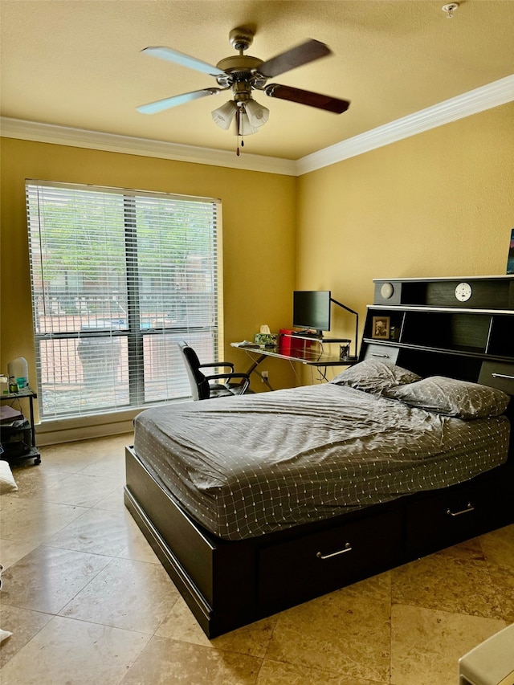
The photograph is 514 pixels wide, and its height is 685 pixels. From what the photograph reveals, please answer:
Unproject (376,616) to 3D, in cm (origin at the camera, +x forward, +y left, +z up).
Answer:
(200, -52, -119)

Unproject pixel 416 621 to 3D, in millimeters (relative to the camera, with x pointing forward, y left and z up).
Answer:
(1972, -682, -1193)

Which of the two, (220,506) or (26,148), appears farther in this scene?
(26,148)

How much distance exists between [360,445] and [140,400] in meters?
2.96

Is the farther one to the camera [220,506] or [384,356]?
[384,356]

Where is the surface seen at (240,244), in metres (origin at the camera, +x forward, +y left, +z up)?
(5.02, 0.18, 1.07)

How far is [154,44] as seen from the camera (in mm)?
2643

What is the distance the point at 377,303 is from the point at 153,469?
2.38m

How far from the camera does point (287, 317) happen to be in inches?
212

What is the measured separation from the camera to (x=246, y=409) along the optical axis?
2.93 meters

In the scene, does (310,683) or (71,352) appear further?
(71,352)

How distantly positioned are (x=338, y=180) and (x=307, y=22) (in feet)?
7.47

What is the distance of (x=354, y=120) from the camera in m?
3.83

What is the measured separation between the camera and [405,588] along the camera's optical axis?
2182 millimetres

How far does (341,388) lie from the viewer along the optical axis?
139 inches

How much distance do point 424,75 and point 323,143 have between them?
156cm

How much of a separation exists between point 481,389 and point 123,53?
2906 millimetres

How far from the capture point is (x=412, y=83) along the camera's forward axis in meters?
3.12

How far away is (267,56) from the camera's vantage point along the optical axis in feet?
9.29

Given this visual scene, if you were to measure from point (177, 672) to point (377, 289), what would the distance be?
10.3 feet

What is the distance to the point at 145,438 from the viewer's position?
268 cm

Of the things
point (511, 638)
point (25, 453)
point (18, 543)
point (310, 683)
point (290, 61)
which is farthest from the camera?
point (25, 453)

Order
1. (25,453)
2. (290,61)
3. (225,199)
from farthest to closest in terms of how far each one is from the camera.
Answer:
1. (225,199)
2. (25,453)
3. (290,61)
